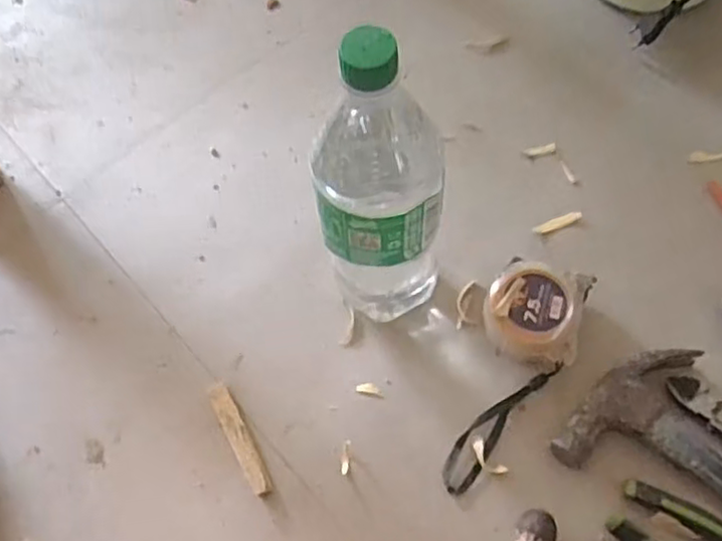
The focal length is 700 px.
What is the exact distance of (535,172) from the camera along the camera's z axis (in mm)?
625

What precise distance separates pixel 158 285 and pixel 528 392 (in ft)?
1.039

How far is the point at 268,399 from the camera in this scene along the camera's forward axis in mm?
547

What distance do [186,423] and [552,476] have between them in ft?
0.907

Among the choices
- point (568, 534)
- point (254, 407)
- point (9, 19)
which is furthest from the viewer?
point (9, 19)

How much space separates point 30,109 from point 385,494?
503mm

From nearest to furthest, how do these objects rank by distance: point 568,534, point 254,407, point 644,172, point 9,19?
point 568,534, point 254,407, point 644,172, point 9,19

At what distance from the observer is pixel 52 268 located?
0.606 metres

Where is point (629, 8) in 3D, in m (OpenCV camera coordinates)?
(0.261, -0.254, 0.680)

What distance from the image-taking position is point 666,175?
23.81 inches

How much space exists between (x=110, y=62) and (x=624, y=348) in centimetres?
55.7

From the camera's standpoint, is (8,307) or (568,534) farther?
(8,307)

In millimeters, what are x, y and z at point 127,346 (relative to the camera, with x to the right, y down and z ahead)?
(-190, 62, 571)

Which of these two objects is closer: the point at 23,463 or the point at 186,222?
the point at 23,463

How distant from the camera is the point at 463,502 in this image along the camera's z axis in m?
0.508

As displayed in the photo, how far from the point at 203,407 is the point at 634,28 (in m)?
0.523

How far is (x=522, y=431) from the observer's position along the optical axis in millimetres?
526

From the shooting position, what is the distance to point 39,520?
20.32 inches

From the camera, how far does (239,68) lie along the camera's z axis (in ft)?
2.278

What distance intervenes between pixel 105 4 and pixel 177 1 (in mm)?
77

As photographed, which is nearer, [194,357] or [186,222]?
[194,357]

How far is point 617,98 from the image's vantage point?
0.646 metres

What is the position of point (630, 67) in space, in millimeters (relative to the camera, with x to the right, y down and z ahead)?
(253, -190, 656)
